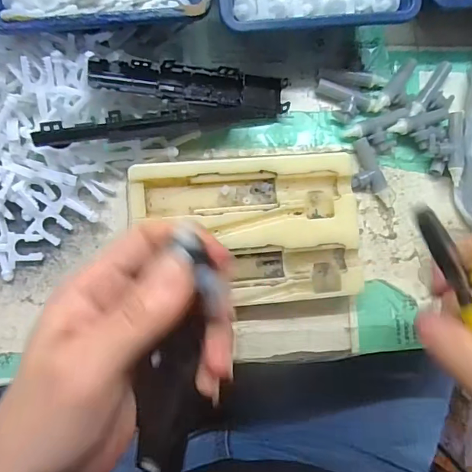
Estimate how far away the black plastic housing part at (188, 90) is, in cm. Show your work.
Edges: (88, 76), (289, 103)
True size ≈ 12.4 cm
Size in the image = √((289 − 88)² + (103 − 76)²) = 203 px
Focal length ≈ 440 px
Distance = focal length × true size ÷ size in the image = 440 × 12.4 ÷ 203 = 26.9 cm
